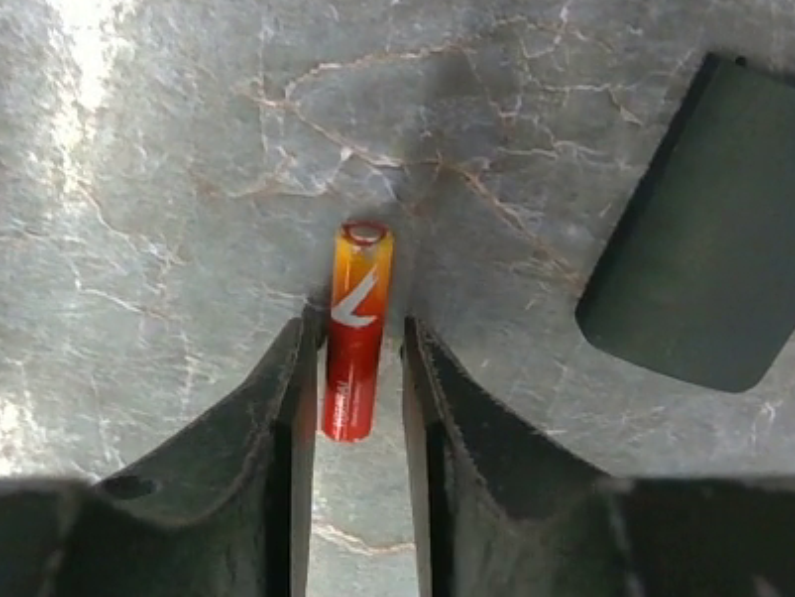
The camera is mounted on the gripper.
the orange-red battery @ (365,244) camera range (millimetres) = 137
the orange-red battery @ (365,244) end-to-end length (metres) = 0.04
